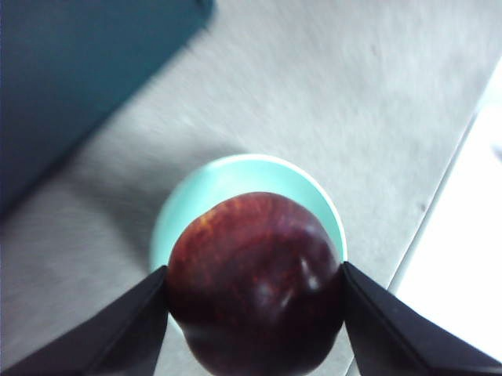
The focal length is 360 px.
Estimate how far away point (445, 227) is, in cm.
33.2
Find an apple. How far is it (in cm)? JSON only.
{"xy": [253, 277], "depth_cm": 9.7}
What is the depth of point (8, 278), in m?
0.221
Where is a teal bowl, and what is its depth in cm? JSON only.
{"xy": [229, 176], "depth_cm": 24.3}
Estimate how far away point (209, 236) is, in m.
0.104
